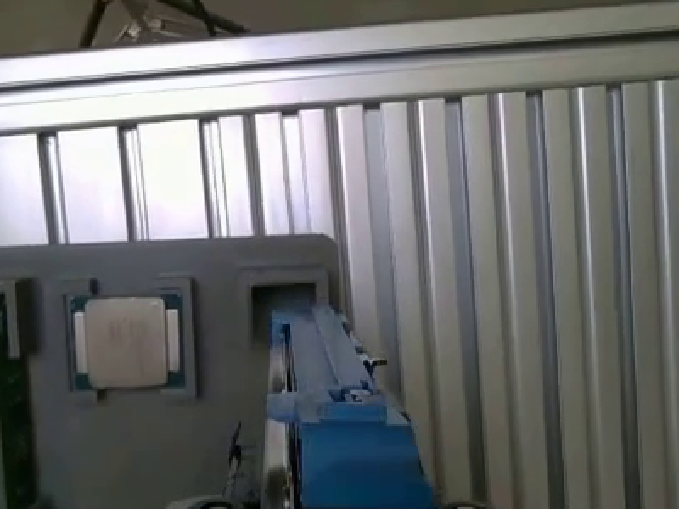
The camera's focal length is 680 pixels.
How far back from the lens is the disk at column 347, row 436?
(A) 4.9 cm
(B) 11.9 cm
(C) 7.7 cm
(B) 11.9 cm
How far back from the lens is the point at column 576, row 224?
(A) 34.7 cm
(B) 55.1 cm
(A) 34.7 cm
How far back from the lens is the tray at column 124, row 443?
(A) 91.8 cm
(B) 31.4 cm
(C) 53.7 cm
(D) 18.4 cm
(B) 31.4 cm
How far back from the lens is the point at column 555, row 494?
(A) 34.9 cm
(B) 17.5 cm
(A) 34.9 cm
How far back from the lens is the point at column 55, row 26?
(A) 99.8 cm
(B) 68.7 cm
(A) 99.8 cm
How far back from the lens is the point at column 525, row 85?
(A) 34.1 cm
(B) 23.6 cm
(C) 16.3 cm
(A) 34.1 cm
